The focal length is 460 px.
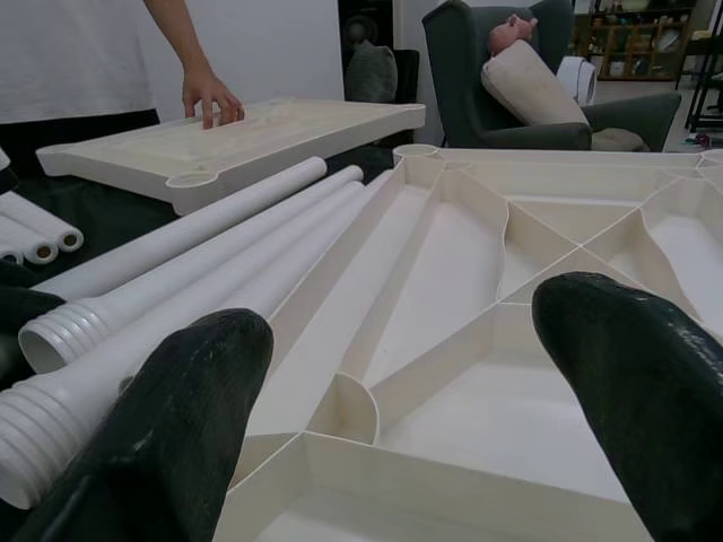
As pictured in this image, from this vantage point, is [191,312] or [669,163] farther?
[669,163]

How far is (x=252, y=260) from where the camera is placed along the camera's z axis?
0.260 m

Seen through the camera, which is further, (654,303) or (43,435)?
(43,435)

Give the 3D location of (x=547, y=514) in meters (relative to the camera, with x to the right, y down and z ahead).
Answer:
(0.048, 0.065, 0.118)

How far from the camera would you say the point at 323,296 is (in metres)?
0.238

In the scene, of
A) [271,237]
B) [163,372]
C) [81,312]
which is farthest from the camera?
[271,237]

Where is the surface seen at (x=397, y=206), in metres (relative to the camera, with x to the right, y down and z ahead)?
(0.028, -0.049, 0.378)

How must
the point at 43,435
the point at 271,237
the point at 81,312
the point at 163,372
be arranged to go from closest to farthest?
the point at 163,372
the point at 43,435
the point at 81,312
the point at 271,237

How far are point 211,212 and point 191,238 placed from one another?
3.4cm

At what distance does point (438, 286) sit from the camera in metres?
0.247

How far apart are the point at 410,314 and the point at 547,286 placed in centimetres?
13.1

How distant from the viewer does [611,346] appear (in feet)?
0.251

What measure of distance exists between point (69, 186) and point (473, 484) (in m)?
0.590

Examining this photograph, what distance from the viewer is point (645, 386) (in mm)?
68

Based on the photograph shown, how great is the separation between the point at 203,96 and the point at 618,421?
826 mm

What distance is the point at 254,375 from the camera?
9.4 centimetres

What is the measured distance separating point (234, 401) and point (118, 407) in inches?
0.88

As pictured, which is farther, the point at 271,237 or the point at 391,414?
the point at 271,237

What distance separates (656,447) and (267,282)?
19.4 cm

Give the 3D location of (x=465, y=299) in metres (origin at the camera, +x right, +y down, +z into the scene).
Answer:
(0.052, 0.018, 0.233)

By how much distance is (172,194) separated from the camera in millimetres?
393

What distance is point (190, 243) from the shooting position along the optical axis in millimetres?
311

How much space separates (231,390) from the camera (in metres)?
0.080
